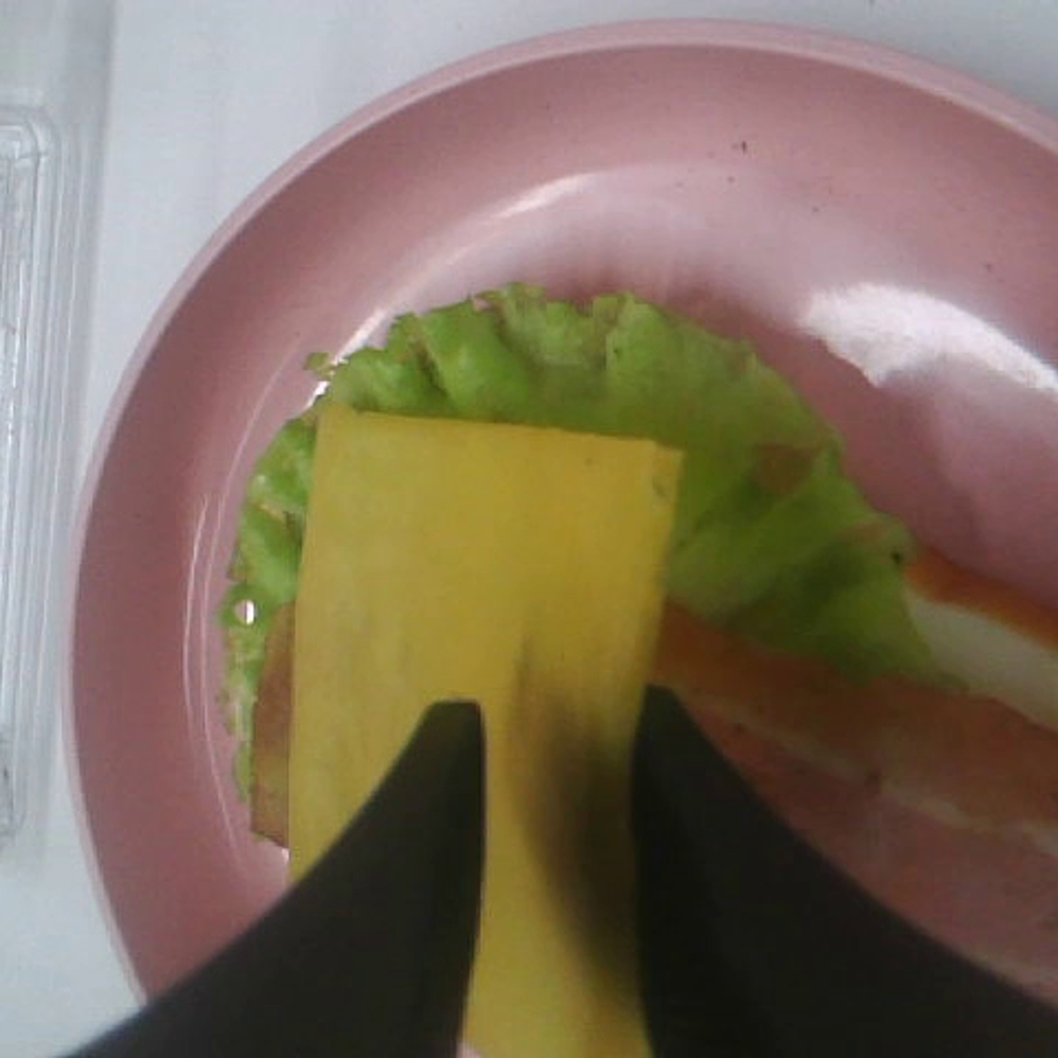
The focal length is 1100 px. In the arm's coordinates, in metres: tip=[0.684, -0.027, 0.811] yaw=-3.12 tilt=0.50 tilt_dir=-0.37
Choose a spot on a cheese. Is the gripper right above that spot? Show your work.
Cheese: at (466, 574)
Where the gripper would land: (531, 772)
Gap right in the picture ≈ -0.015 m
Gap up in the picture ≈ 0.017 m
Picture right, in the arm's axes = (cos(yaw), sin(yaw)) = (cos(-3.12), sin(-3.12)) = (-1.000, -0.022)
Picture up, in the arm's axes = (-sin(yaw), cos(yaw)) = (0.022, -1.000)
Move = gap right × picture right + gap up × picture up = -0.015 × (-1.000, -0.022) + 0.017 × (0.022, -1.000) = (0.015, -0.017) m
Target = tip + move = (0.684, -0.027) + (0.015, -0.017) = (0.699, -0.044) m
Length of the move = √(0.015² + (-0.017)²) = 0.023 m
Lined up (within 0.02 m)? 0.023 ≥ 0.02, so no
